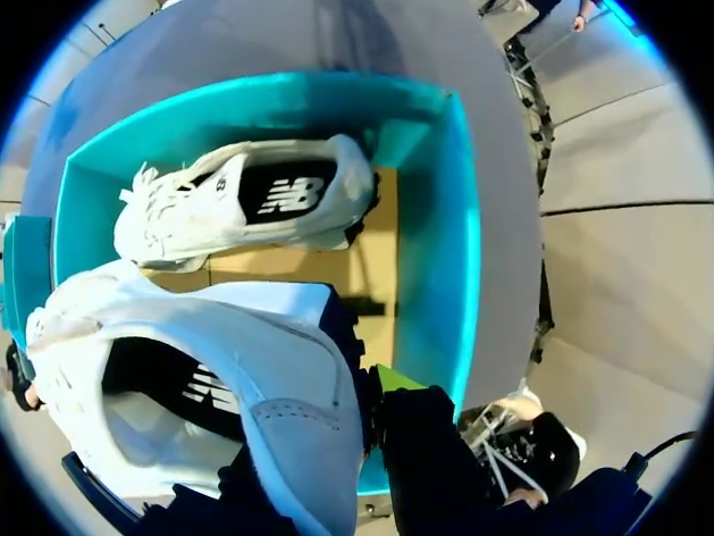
Question: What distance is the surface at (319, 84) from the camera at?
a) 0.114 meters
b) 0.188 meters
Answer: a

Question: How far away does the surface at (268, 253) sit from the point where this was shot?
a) 0.525 meters
b) 0.243 meters
Answer: b

Question: Is it the case that the surface at (481, 327) lies farther from the camera than the surface at (352, 208)?
a) Yes
b) No
Answer: a

